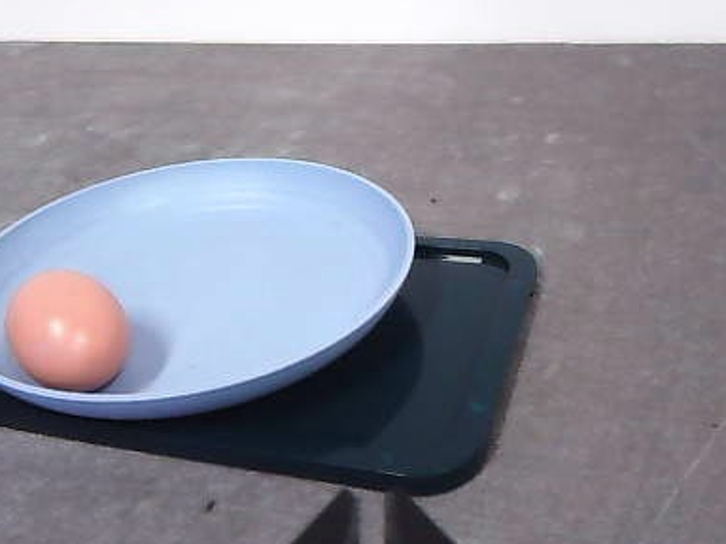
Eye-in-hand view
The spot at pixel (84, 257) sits 42.1 centimeters from the camera.
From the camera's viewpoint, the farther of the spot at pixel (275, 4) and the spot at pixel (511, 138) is the spot at pixel (275, 4).
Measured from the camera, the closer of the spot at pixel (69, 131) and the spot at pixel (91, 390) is the spot at pixel (91, 390).
